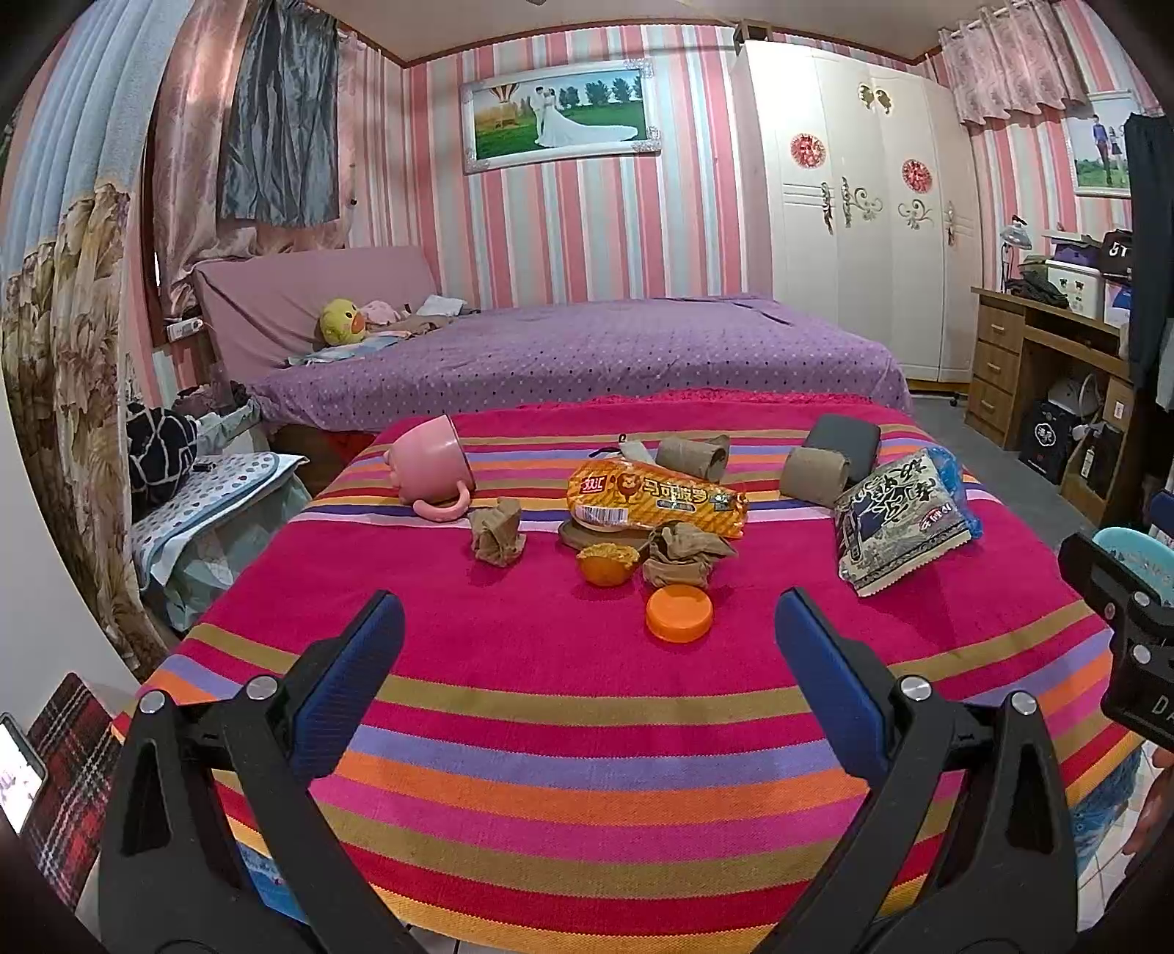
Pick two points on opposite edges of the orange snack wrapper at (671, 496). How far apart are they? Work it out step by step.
Physical size ≈ 14.7 cm
Endpoints: (568, 491), (747, 501)
Size in pixels = √((747 - 568)² + (501 - 491)²) = 179 px
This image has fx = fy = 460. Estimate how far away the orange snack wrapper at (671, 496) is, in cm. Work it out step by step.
Distance = focal length × physical size / size in pixels = 460 × 14.7 / 179 = 37.8 cm
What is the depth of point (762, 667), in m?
0.217
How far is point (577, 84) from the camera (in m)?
2.248
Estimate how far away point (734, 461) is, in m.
0.443
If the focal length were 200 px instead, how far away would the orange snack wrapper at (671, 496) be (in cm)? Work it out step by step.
Distance = focal length × physical size / size in pixels = 200 × 14.7 / 179 = 16.4 cm
